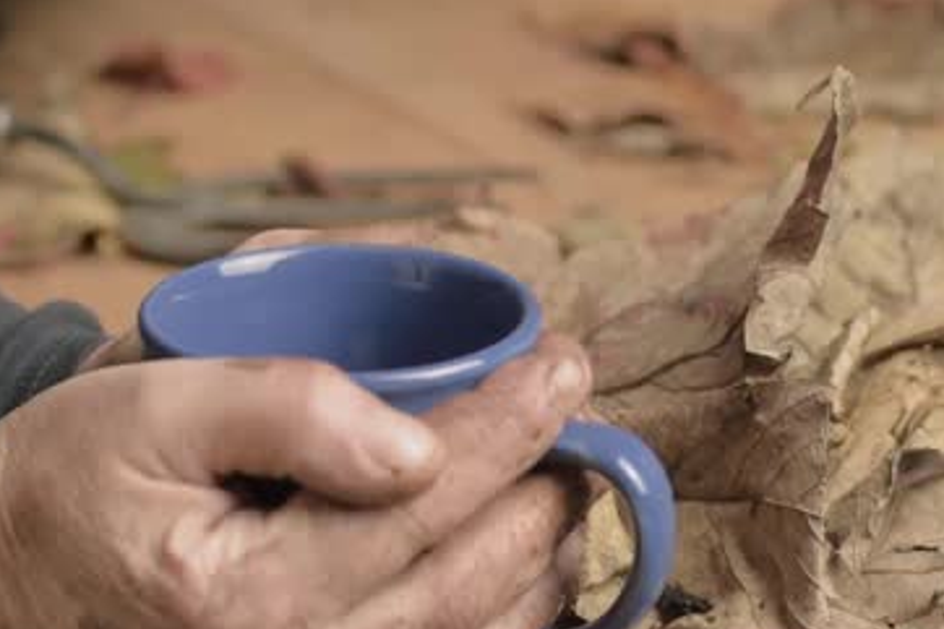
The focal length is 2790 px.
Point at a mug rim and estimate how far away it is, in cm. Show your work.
Pixel: (368, 374)
Edges: (144, 296), (541, 327)
Apparent size = sqrt((541 - 144)**2 + (327 - 296)**2) = 398 px
Real size ~ 8.0 cm
Distance = focal length * real size / apparent size = 2790 * 8.0 / 398 = 56.1 cm
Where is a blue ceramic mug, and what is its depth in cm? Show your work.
Pixel: (410, 371)
Edges: (228, 257), (671, 544)
Apparent size = sqrt((671 - 228)**2 + (544 - 257)**2) = 528 px
Real size ~ 11.4 cm
Distance = focal length * real size / apparent size = 2790 * 11.4 / 528 = 60.2 cm
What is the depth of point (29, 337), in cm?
68.6
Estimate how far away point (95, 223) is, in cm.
99.7
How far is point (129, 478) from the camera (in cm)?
54.5
